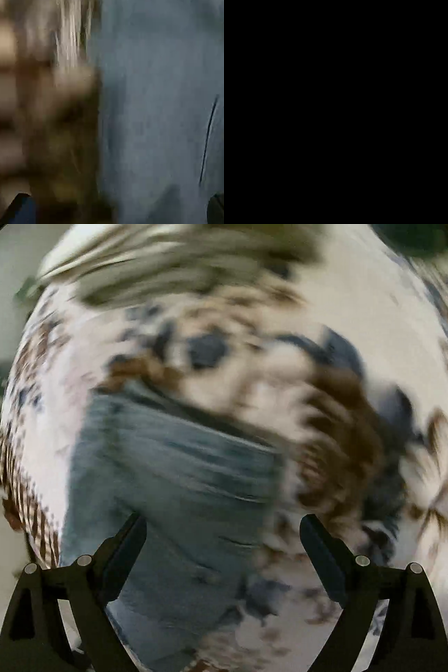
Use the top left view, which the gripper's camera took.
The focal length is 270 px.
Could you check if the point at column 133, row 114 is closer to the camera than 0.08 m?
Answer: no
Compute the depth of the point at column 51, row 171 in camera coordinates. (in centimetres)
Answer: 15.4 cm, roughly.
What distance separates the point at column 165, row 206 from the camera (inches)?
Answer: The camera is 7.4 in from the point at column 165, row 206.
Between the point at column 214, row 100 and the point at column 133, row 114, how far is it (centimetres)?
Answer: I get 8.1 cm.
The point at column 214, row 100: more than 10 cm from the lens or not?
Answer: yes
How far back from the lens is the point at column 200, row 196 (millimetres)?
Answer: Maybe 206 mm.
